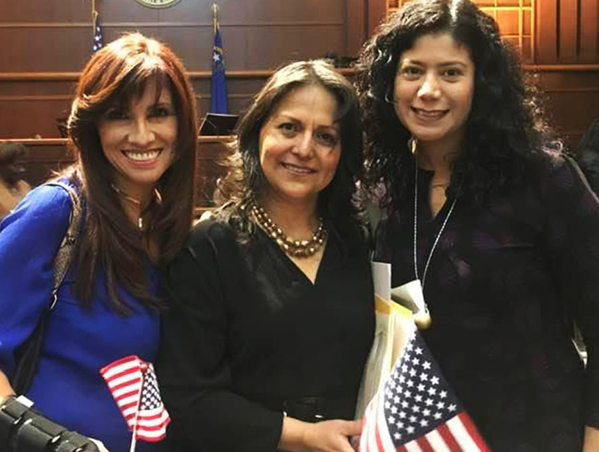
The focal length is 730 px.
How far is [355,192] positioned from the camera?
1.65 metres

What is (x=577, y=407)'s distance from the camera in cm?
151

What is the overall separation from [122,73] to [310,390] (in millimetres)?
747

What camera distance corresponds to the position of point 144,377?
134cm

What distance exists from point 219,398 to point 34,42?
24.3 feet

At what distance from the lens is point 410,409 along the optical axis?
120 cm

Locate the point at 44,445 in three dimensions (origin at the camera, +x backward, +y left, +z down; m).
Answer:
(-1.21, 0.42, 0.36)

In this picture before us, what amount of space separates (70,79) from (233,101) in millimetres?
1758

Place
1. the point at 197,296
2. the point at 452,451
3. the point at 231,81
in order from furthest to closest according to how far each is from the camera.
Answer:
the point at 231,81
the point at 197,296
the point at 452,451

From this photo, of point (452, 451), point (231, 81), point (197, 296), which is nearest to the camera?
point (452, 451)

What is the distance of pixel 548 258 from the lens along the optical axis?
5.02 feet

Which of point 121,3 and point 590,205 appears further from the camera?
point 121,3

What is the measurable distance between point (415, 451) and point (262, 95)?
754 mm

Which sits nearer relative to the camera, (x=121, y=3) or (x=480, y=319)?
(x=480, y=319)

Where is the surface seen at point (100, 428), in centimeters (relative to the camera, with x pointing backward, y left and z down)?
(-142, 39, 40)

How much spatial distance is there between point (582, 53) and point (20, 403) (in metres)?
7.84

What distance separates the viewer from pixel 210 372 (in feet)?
4.55

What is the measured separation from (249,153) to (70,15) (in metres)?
7.08

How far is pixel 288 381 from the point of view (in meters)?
1.40

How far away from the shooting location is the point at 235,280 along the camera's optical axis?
1.41m

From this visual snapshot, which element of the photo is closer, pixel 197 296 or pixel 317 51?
pixel 197 296

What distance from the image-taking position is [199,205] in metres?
4.08

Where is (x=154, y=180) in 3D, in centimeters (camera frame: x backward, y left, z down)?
(-161, 32, -10)
